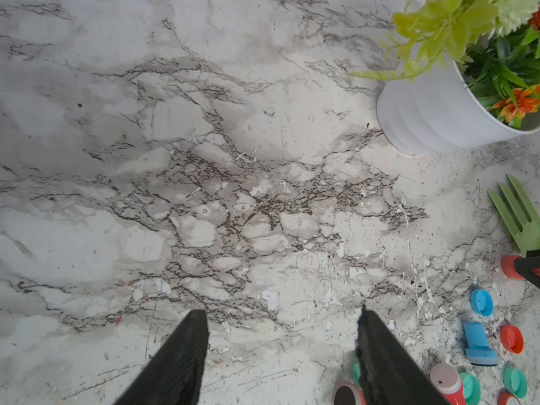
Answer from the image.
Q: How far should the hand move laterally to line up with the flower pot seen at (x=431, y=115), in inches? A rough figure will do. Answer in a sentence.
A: Compared with the fingertips, the flower pot seen at (x=431, y=115) sits off to the side by 6 inches to the right.
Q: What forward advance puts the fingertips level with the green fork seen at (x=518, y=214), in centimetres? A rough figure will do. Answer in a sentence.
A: Measured along the approach axis, the fingertips are short of the green fork seen at (x=518, y=214) by 24 centimetres.
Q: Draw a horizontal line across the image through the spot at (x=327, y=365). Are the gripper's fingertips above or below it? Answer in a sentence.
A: The gripper's fingertips appear above the spot at (x=327, y=365) in the image.
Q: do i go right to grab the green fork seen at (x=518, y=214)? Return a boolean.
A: true
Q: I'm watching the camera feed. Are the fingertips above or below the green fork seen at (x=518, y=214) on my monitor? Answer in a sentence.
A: In the picture, the fingertips are below the green fork seen at (x=518, y=214).
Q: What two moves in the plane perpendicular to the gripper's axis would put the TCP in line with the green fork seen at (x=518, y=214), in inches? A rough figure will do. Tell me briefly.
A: You'd move 13 inches to the right and 5 inches down.
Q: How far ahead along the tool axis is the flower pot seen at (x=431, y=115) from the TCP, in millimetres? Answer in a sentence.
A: Moving straight along its axis, the tool tip reaches the level of the flower pot seen at (x=431, y=115) after 183 millimetres.
